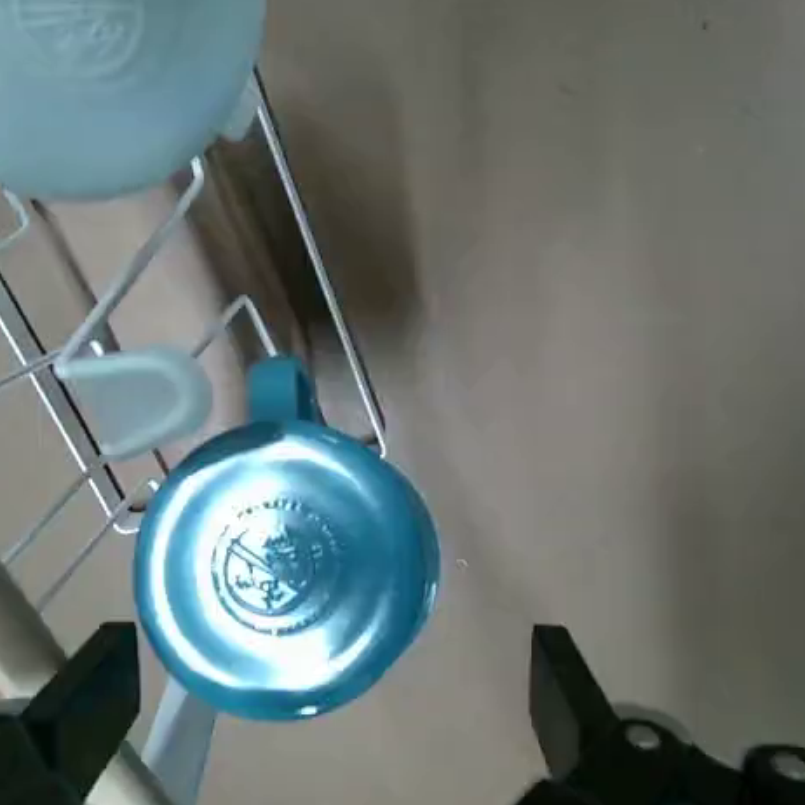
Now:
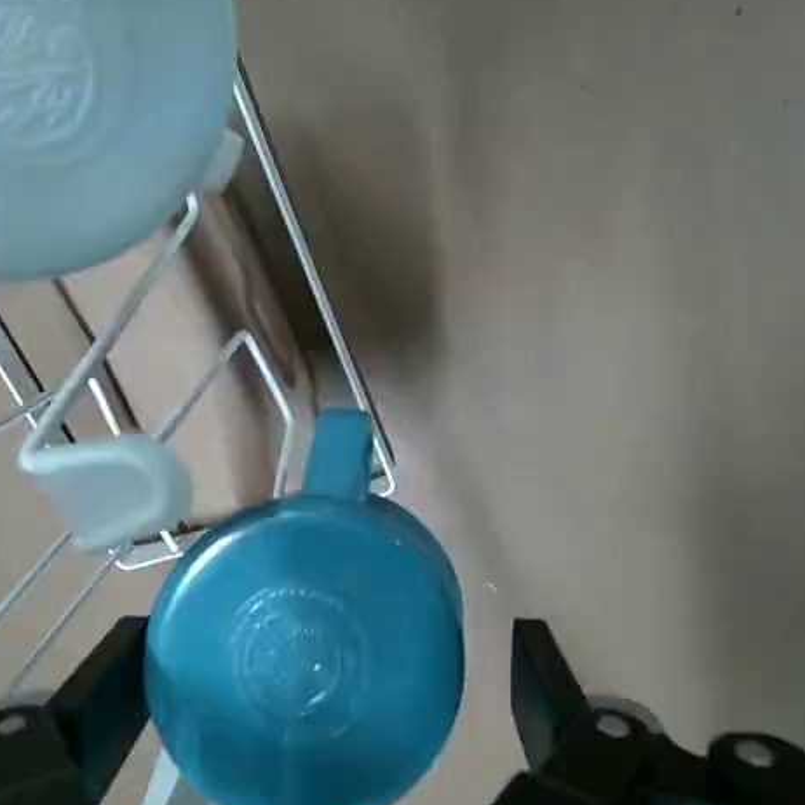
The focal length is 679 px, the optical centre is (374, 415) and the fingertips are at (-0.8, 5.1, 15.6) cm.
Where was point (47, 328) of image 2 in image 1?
[54, 289]
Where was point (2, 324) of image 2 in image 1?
[8, 290]
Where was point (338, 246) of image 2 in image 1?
[331, 220]
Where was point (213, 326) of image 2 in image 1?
[214, 293]
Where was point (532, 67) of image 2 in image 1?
[513, 62]
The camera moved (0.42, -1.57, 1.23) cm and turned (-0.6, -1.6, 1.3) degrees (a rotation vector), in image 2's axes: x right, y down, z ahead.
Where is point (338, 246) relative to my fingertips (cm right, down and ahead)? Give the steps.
In image 1: (331, 220)
Lens distortion: small
With the camera's turn undone = (331, 220) rotated by (0.6, 1.6, -1.3) degrees = (345, 213)
Shift in y = 213 - 246 = -33 px
Pixels from centre = 213 - 415 = -202 px
Depth = (focal length * move down - pixels from centre * move ahead) / shift = (679 * (-1.57) - (-202) * 1.23) / (-33) = (-1066.03 - (-248.46)) / (-33) = -817.57 / (-33) = 24.8 cm
Right of the camera = (x - centre x) * depth / focal length = (338 - 374) * 24.8 / 679 = -1.3 cm
Down from the camera = (y - centre y) * depth / focal length = (246 - 415) * 24.8 / 679 = -6.2 cm
From the fingertips = (right, down, depth) - fingertips = (-1.3, -6.2, 24.8) - (-0.8, 5.1, 15.6) = (-0.5, -11.3, 9.2) cm
Between the fingers? no
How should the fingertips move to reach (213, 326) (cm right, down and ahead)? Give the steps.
In image 1: (214, 293)
Lens distortion: small
With the camera's turn undone = (214, 293) rotated by (0.6, 1.6, -1.3) degrees = (231, 290)
Shift in y = 290 - 326 = -36 px
Pixels from centre = 290 - 415 = -125 px
Depth = (focal length * move down - pixels from centre * move ahead) / shift = (679 * (-1.57) - (-125) * 1.23) / (-36) = (-1066.03 - (-153.75)) / (-36) = -912.28 / (-36) = 25.3 cm
Right of the camera = (x - centre x) * depth / focal length = (213 - 374) * 25.3 / 679 = -6.0 cm
Down from the camera = (y - centre y) * depth / focal length = (326 - 415) * 25.3 / 679 = -3.3 cm
From the fingertips = (right, down, depth) - fingertips = (-6.0, -3.3, 25.3) - (-0.8, 5.1, 15.6) = (-5.2, -8.4, 9.7) cm
Between the fingers? no
